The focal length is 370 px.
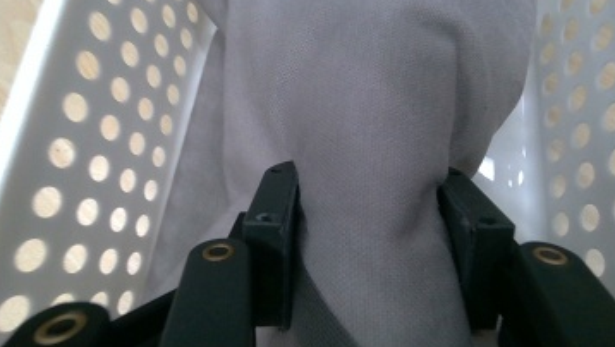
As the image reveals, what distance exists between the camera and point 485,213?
0.074 meters

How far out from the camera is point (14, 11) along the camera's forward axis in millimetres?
207

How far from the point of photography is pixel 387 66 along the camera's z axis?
0.246 ft

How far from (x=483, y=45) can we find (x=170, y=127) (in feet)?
0.415

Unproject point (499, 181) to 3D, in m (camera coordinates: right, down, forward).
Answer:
(0.080, 0.003, 0.152)

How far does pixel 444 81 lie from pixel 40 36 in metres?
0.105

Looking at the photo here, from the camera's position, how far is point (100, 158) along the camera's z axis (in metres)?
0.123

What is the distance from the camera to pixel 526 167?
152 millimetres

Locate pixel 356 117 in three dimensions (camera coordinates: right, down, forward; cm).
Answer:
(1.0, -1.2, 7.7)

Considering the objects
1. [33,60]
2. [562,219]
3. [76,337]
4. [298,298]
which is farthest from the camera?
[562,219]

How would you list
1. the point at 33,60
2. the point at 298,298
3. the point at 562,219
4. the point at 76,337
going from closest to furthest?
the point at 76,337, the point at 298,298, the point at 33,60, the point at 562,219

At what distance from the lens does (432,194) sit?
0.083 m

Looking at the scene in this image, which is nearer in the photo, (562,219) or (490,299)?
(490,299)

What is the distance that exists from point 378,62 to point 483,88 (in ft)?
0.088

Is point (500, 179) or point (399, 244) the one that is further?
point (500, 179)

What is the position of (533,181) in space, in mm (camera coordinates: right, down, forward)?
(94, 3, 151)

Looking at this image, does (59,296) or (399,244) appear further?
(59,296)

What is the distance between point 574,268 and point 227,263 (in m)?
0.061

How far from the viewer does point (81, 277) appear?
118mm

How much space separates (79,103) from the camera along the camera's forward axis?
11.3 centimetres

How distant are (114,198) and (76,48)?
0.161ft

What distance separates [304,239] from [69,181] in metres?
0.076

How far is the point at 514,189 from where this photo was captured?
0.493 ft
